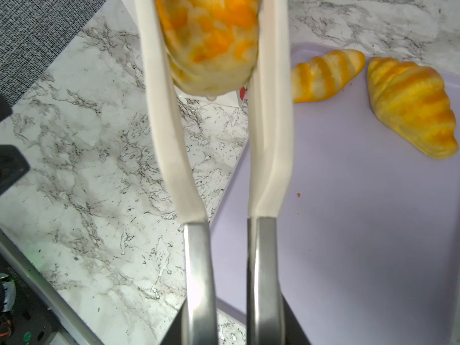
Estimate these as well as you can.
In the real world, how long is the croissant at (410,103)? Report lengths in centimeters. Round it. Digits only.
12

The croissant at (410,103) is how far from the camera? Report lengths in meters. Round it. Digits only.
0.24

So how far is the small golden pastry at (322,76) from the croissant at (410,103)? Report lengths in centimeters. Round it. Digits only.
11

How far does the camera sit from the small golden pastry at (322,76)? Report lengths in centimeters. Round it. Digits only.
28

